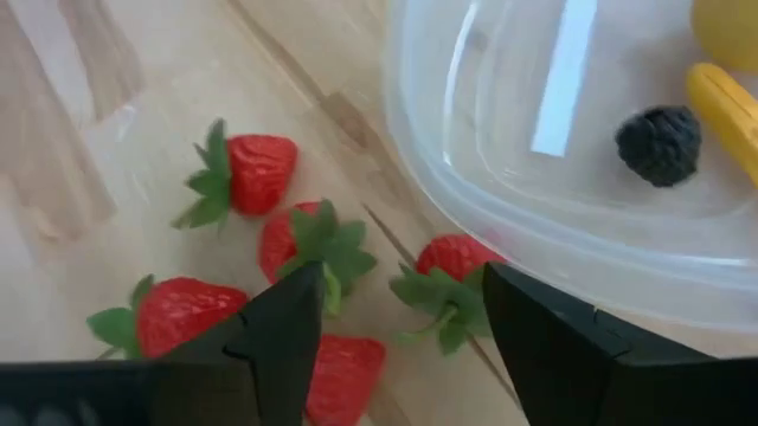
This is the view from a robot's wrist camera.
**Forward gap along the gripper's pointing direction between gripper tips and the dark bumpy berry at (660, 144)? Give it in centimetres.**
3 centimetres

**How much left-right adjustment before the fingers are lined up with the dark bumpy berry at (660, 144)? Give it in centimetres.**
right 8 centimetres

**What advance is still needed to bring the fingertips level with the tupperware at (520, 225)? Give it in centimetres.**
3 centimetres

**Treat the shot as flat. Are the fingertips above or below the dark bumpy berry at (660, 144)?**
below

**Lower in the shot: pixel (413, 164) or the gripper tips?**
the gripper tips

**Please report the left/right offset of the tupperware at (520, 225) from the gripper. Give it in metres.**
right 0.04 metres

